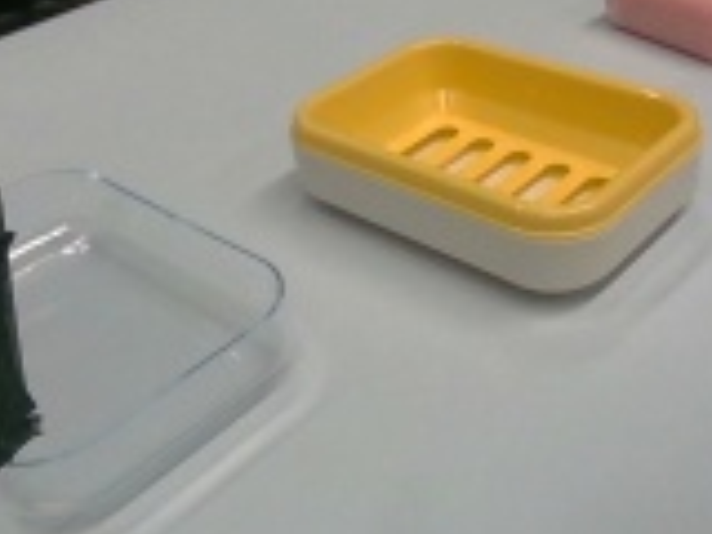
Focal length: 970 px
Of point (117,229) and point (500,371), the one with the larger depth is point (117,229).
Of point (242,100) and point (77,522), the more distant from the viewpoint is point (242,100).
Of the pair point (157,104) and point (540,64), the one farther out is point (157,104).
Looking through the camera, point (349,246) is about 34.4 cm away.
